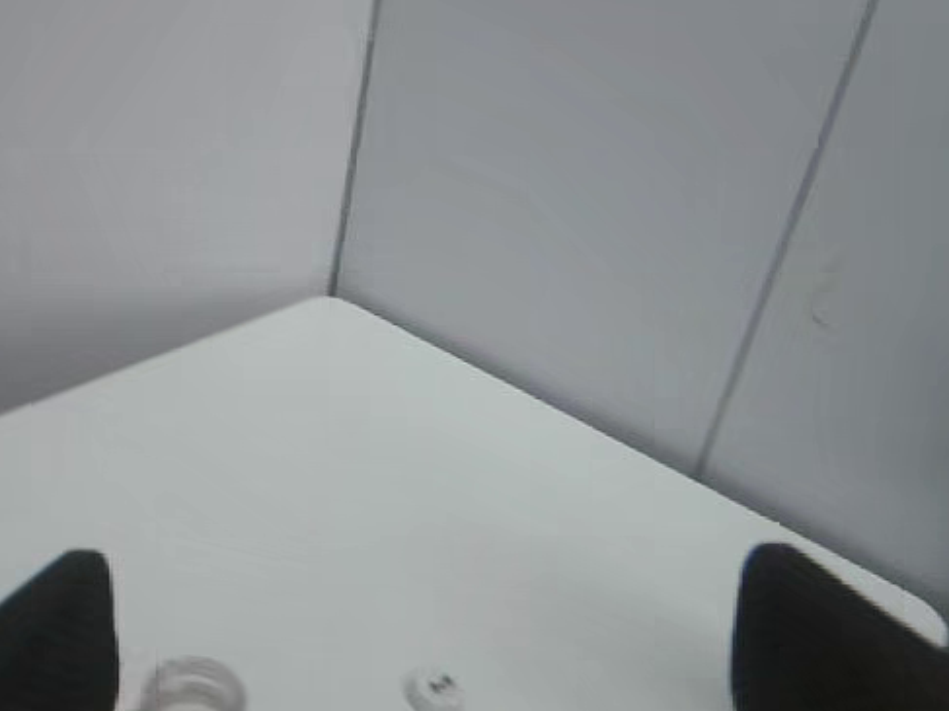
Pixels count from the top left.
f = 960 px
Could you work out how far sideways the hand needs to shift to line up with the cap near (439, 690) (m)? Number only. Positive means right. +0.014
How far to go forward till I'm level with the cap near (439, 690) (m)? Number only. 0.319
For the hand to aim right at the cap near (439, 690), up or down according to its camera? down
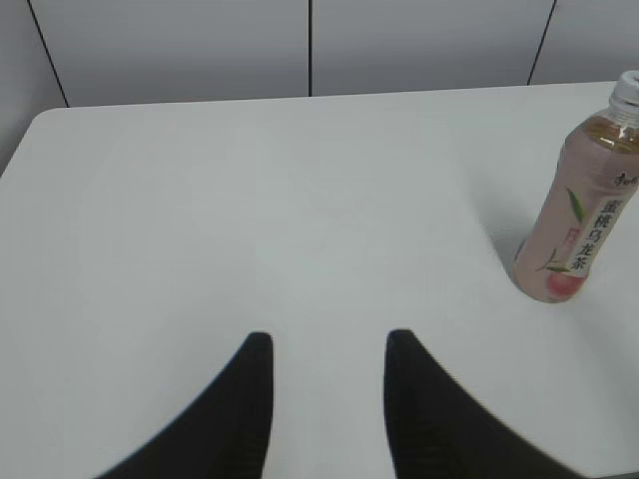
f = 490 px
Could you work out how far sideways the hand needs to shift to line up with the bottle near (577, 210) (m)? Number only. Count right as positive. +0.202
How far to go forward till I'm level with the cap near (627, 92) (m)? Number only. 0.259
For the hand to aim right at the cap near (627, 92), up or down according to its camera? up
